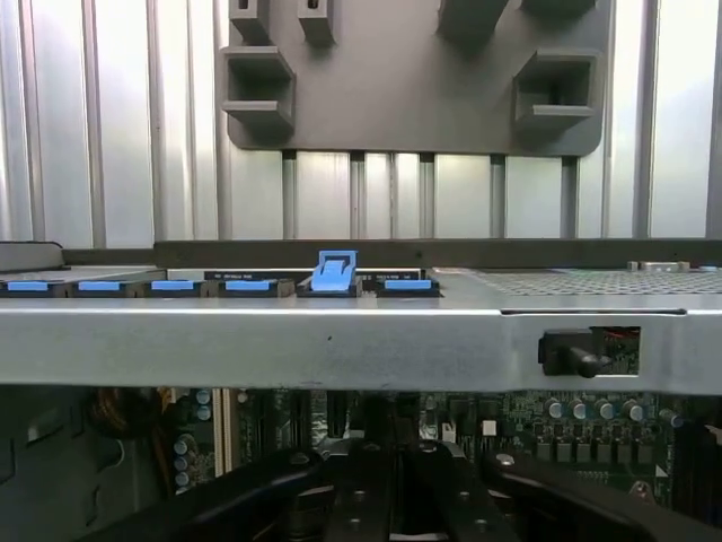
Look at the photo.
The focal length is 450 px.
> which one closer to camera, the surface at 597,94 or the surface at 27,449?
the surface at 27,449
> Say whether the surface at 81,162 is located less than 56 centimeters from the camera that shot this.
yep
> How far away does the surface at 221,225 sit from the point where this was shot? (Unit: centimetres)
26.2 centimeters
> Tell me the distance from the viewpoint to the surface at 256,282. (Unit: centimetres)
11.4 centimeters
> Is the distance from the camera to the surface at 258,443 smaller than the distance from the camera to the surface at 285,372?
nope
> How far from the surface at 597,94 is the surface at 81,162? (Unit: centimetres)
28.4 centimeters
